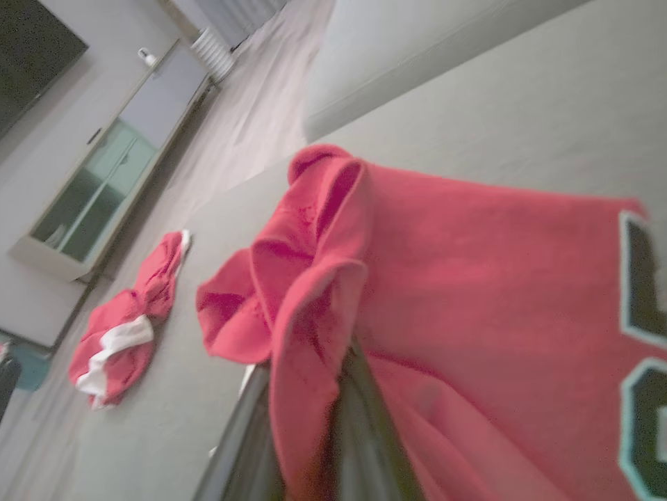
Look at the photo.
Of the spot at pixel [49, 385] and the spot at pixel [440, 64], the more remote from the camera is the spot at pixel [49, 385].
Of the spot at pixel [256, 86] and the spot at pixel [274, 111], the more remote from the camera is the spot at pixel [256, 86].
Of the spot at pixel [463, 223] and the spot at pixel [5, 204], the more remote from the camera is the spot at pixel [5, 204].
The direct distance between the spot at pixel [256, 86] and the spot at pixel [5, 204] works out to 1.70 meters.
The spot at pixel [612, 28] is at a depth of 0.25 meters.
The vector from the spot at pixel [274, 111] to the spot at pixel [463, 223] has a length of 1.86 meters.
The direct distance between the spot at pixel [49, 385] and the spot at pixel [440, 64] works out to 2.40 meters.
